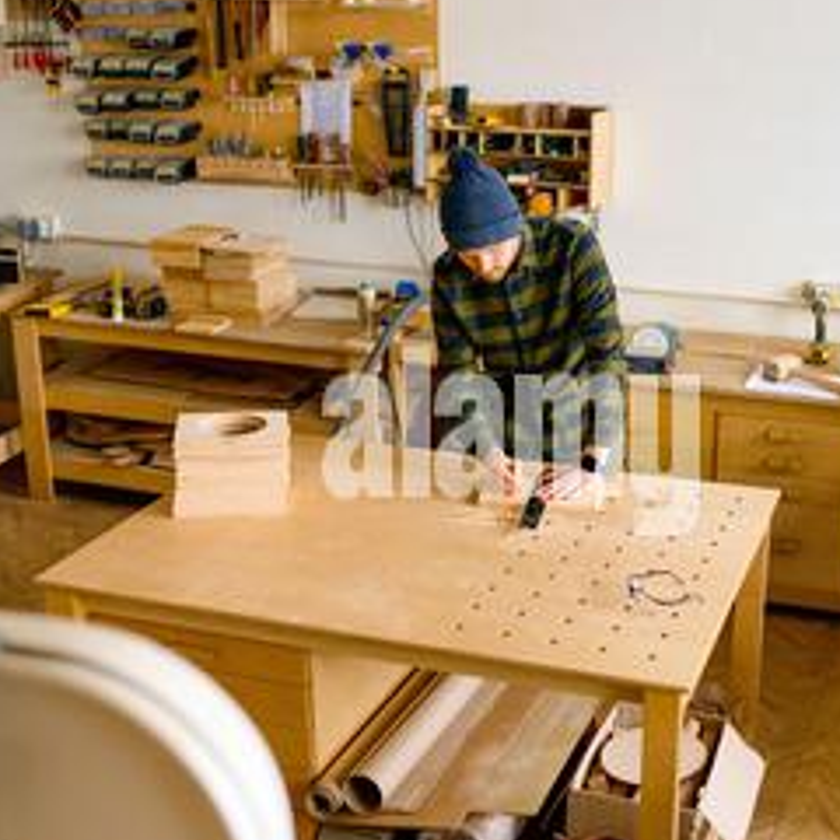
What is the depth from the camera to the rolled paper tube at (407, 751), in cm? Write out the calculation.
Edge pixels: (476, 677), (350, 808)
True size parallel to the image plane ≈ 37.2 cm
Size in the image = √((476 − 350)² + (808 − 677)²) = 182 px
Focal length ≈ 1470 px
Distance = focal length × true size / size in the image = 1470 × 37.2 / 182 = 300.5 cm
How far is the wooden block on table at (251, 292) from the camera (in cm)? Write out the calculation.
Edge pixels: (206, 303), (297, 286)
True size parallel to the image plane ≈ 30.4 cm
Size in the image = √((297 − 206)² + (303 − 286)²) = 93 px
Distance = focal length × true size / size in the image = 1470 × 30.4 / 93 = 480.5 cm
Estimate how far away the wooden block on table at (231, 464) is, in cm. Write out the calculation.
Edge pixels: (172, 464), (291, 464)
True size parallel to the image plane ≈ 25.2 cm
Size in the image = 291 − 172 = 119 px
Distance = focal length × true size / size in the image = 1470 × 25.2 / 119 = 311.3 cm
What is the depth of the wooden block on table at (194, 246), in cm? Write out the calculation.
Edge pixels: (151, 241), (238, 241)
True size parallel to the image plane ≈ 28.4 cm
Size in the image = 238 − 151 = 87 px
Distance = focal length × true size / size in the image = 1470 × 28.4 / 87 = 479.9 cm
